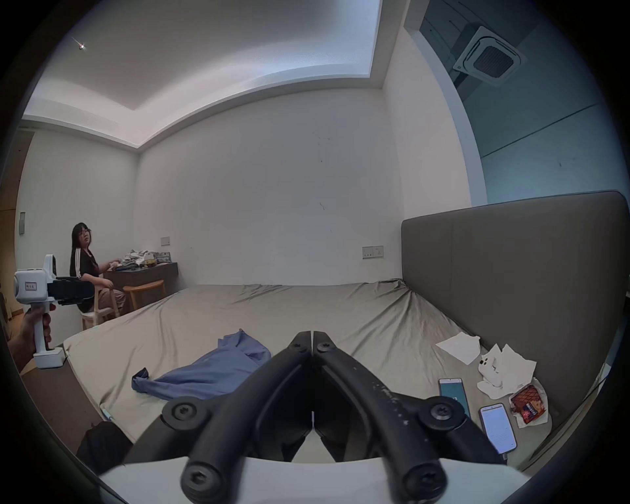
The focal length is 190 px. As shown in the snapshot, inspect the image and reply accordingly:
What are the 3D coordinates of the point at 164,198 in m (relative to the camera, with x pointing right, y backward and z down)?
(-1.732, -1.628, -0.621)

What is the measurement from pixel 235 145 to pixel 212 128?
0.449 meters

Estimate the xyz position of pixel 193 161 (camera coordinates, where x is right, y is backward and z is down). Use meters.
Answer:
(-1.302, -1.552, -0.973)

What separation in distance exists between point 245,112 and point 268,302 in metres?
1.819

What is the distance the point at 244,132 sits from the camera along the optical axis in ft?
4.833

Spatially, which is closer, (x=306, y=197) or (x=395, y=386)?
(x=395, y=386)

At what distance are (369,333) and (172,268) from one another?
1.992 m

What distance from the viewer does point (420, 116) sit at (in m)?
0.826

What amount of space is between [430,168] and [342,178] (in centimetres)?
72.0

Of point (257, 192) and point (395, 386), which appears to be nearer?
point (395, 386)

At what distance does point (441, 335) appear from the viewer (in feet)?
1.927

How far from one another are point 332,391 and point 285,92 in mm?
2094

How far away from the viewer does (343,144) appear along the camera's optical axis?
4.598 ft

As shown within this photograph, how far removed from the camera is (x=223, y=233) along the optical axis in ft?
5.207

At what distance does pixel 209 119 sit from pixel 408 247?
2351mm

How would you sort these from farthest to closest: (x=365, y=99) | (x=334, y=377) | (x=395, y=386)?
(x=365, y=99) > (x=395, y=386) > (x=334, y=377)

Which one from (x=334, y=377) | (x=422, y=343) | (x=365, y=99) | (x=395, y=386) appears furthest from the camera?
(x=365, y=99)

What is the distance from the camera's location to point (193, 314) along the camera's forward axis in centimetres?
94.1

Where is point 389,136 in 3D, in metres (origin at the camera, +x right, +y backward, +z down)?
(0.650, -1.348, -1.015)

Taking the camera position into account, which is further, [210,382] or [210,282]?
[210,282]

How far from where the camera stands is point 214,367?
19.71 inches

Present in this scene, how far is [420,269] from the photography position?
1.036m

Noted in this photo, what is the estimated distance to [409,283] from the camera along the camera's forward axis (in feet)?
4.035
